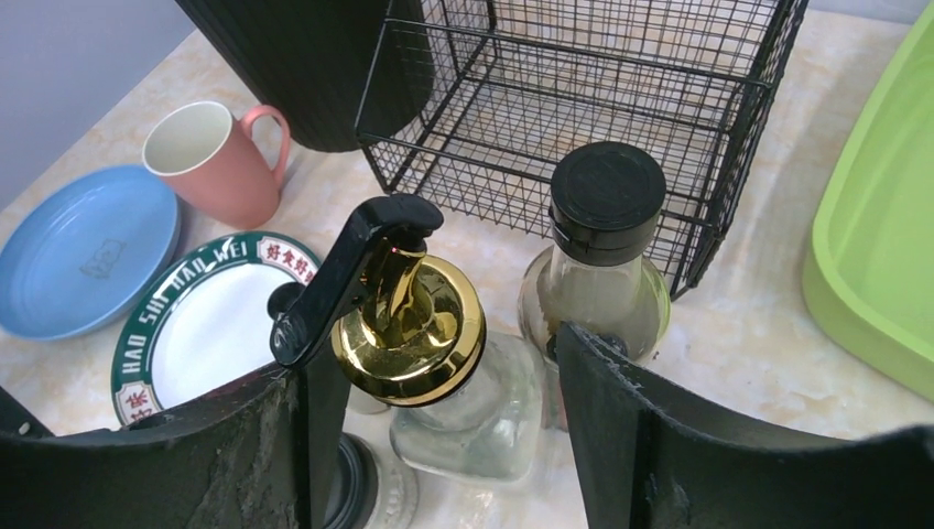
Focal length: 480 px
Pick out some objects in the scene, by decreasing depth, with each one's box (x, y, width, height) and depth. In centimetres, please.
1. blue plate: [0, 165, 181, 176], 48.9 cm
2. black wire basket: [357, 0, 450, 296], 48.8 cm
3. pink mug: [142, 101, 149, 128], 45.0 cm
4. white plate green rim: [111, 231, 208, 194], 44.0 cm
5. black trash bin: [176, 0, 258, 152], 39.0 cm
6. green plastic tray: [803, 3, 131, 398], 35.0 cm
7. glass bottle black cap: [324, 433, 55, 96], 23.9 cm
8. glass bottle black cap: [550, 142, 115, 124], 12.9 cm
9. glass pump bottle: [519, 142, 151, 287], 12.9 cm
10. glass pump bottle: [270, 195, 273, 291], 9.7 cm

